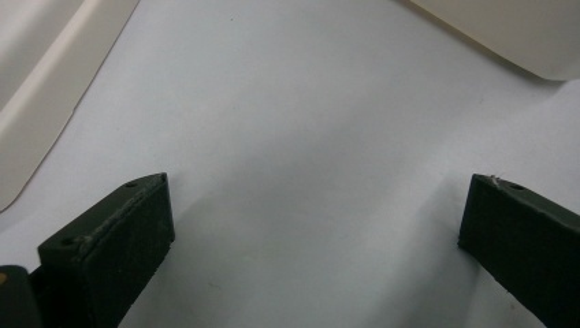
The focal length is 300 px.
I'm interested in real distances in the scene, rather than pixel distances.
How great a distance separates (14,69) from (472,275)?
16.1 cm

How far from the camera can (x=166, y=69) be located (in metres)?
0.129

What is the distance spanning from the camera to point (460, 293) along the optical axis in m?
0.091

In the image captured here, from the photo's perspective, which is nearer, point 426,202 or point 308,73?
point 426,202

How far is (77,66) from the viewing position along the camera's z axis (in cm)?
11.7

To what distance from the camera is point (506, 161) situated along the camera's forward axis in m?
0.109

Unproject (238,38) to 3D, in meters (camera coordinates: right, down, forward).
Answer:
(-0.024, -0.058, 0.136)

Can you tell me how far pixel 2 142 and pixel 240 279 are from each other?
0.087 meters

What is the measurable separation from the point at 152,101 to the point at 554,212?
0.434ft

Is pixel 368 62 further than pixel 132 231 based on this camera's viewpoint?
Yes

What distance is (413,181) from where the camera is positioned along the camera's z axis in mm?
106

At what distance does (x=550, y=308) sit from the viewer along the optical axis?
63 millimetres

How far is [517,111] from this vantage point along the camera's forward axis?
119mm

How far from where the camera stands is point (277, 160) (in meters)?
0.110

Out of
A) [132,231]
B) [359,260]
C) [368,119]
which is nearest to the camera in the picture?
[132,231]

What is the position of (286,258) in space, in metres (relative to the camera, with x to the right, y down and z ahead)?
(-0.001, 0.030, 0.095)

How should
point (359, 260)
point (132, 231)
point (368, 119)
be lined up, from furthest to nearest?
1. point (368, 119)
2. point (359, 260)
3. point (132, 231)

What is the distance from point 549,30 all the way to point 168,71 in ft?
0.481

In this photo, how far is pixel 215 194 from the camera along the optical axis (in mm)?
104

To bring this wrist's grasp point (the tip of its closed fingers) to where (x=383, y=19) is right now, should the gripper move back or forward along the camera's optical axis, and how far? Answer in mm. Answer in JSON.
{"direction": "forward", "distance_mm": 27}

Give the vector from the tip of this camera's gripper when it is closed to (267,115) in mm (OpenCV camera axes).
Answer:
(-19, -27, 5)

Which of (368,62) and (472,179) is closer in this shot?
(472,179)

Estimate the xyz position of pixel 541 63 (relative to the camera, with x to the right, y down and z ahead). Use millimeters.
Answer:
(98, -39, 115)

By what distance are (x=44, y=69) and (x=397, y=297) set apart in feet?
0.465

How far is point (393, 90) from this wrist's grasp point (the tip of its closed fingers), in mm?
51

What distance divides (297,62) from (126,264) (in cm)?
10.1

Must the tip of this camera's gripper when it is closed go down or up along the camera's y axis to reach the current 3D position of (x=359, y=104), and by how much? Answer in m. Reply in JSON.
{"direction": "up", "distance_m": 0.032}
